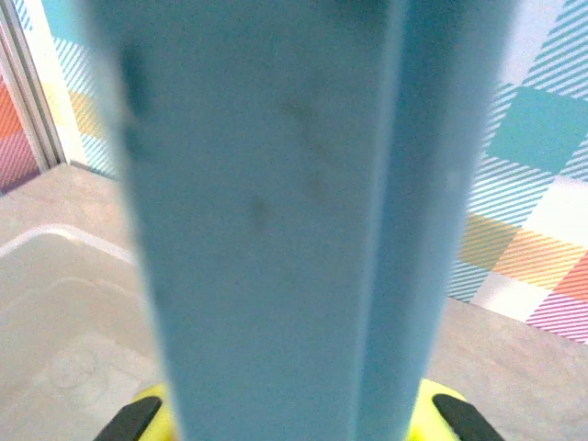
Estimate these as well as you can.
Looking at point (44, 107) and point (450, 333), the one further back is point (44, 107).
A string stretched from point (519, 357) to point (554, 88) would measure 38 cm.
Of point (519, 357) and point (28, 185), the lower depth value goes to point (519, 357).
In the comparison between point (554, 88) and point (463, 253), the closer to the camera is point (554, 88).
The camera sees point (482, 273) at a depth of 56 cm.
The distance separating point (482, 273) and point (28, 185) is roughly 83 cm.
